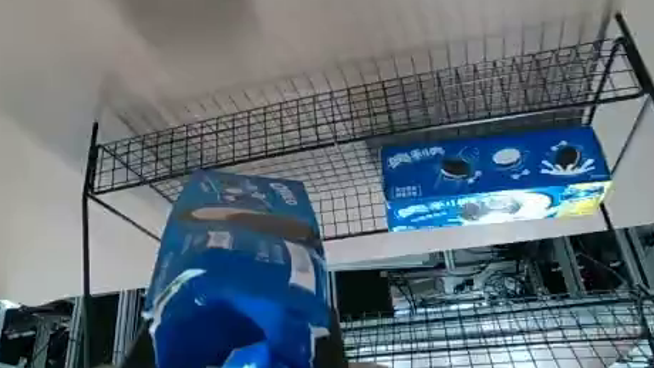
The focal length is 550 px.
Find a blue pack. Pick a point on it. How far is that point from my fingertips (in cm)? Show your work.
Where the fingertips would meet: at (246, 330), depth ~ 15.6 cm
Blue pack: at (238, 280), depth ~ 14.3 cm
Forward = object depth - fingertip depth = 14.3 - 15.6 = -1.3 cm
Right of the fingertips ~ -0.1 cm
Down from the fingertips ~ -1.7 cm
Distance = sqrt(forward**2 + right**2 + down**2) = sqrt((-1.3)**2 + (-0.1)**2 + (-1.7)**2) = 2.1 cm
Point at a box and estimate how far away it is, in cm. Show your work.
Pixel: (538, 174)
Opposite edges: (384, 190), (607, 168)
Size in the image = sqrt((607 - 384)**2 + (190 - 168)**2) = 224 px
Real size ~ 17.1 cm
Distance from the camera = focal length * real size / size in the image = 550 * 17.1 / 224 = 42.0 cm
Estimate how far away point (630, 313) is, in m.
1.192
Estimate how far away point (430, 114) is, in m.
0.447
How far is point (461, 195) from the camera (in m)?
0.438
